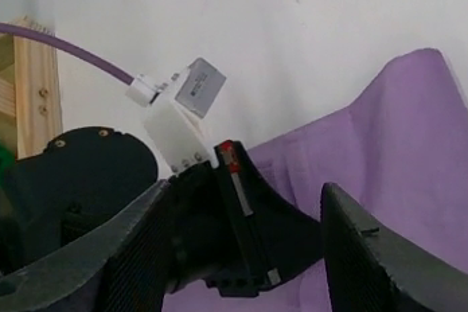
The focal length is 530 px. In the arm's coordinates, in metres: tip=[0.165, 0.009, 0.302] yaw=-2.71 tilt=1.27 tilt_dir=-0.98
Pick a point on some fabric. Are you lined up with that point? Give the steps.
Fabric: pixel (405, 149)
Spot straight below the gripper: (423, 275)
Gap right in the image ~ -0.003 m
Gap up in the image ~ 0.095 m
Image right, in the arm's axes = (cos(yaw), sin(yaw)) = (cos(-2.71), sin(-2.71)) = (-0.908, -0.418)
Image up, in the arm's axes = (-sin(yaw), cos(yaw)) = (0.418, -0.908)
Move = gap right * image right + gap up * image up = -0.003 * (-0.908, -0.418) + 0.095 * (0.418, -0.908) = (0.042, -0.085) m
Goal = tip + move = (0.165, 0.009) + (0.042, -0.085) = (0.207, -0.076) m
Distance to move = sqrt(0.042**2 + (-0.085)**2) = 0.095 m
Lined up (within 0.02 m)? 0.095 >= 0.02, so no
